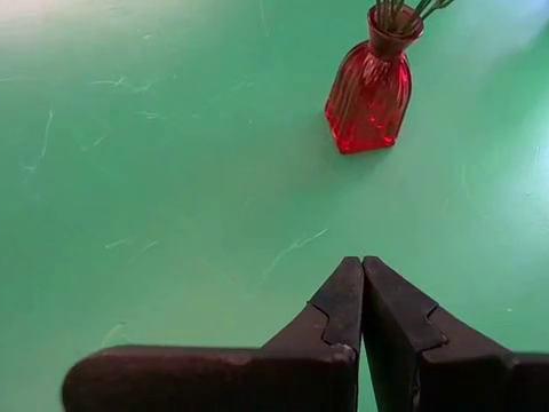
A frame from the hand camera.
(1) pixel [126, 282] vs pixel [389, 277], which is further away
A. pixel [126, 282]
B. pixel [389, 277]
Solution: A
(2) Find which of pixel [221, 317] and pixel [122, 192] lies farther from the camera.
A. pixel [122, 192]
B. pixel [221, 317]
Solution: A
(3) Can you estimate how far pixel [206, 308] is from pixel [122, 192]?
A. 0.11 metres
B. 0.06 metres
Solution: A
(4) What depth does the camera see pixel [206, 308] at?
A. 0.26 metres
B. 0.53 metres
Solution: A
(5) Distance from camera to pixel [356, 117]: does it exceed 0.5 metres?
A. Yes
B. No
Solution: B
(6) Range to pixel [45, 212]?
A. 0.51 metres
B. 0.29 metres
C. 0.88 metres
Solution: B
